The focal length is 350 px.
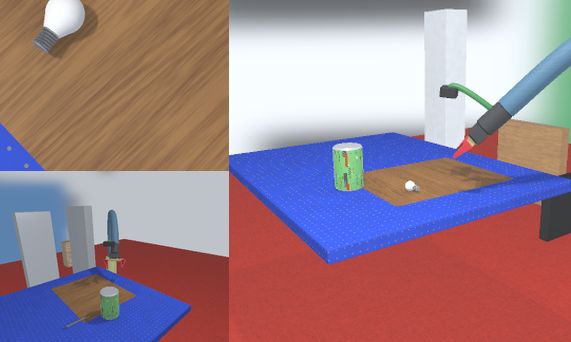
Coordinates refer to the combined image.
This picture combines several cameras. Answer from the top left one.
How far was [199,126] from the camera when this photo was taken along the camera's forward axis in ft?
0.745

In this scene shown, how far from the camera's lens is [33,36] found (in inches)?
9.30

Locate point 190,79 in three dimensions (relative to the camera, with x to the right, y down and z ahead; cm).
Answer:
(4.9, -0.4, 23.3)

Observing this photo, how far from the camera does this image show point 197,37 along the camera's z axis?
239mm

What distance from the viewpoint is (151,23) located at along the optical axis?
0.240m

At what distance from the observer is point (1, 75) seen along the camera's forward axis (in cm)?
23.0

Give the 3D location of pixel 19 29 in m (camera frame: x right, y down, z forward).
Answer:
(-0.063, -0.037, 0.237)

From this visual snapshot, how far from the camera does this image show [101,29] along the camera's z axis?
0.239 m

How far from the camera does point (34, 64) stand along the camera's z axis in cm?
23.2

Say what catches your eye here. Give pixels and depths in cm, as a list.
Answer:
- bulb [60,20]: 21.6 cm

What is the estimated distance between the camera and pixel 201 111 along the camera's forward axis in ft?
0.752
